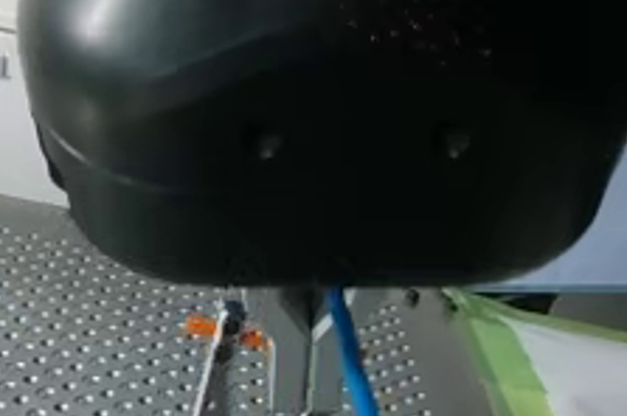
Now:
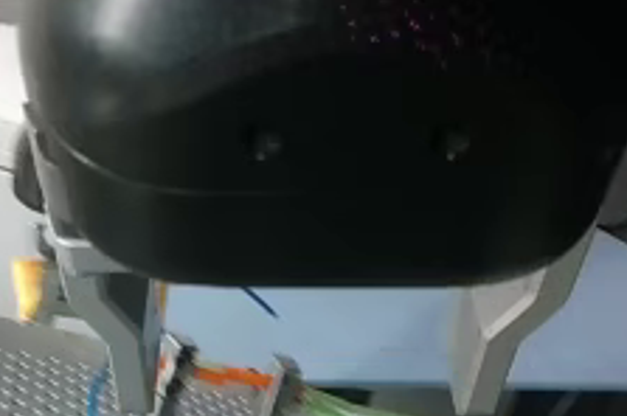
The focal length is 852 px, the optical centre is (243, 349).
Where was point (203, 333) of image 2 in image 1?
hidden
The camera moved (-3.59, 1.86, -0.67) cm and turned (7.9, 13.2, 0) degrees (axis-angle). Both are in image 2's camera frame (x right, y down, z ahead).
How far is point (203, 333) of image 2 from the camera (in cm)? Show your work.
In image 1: hidden, so can't triangulate
Estimated depth ~ 74.3 cm
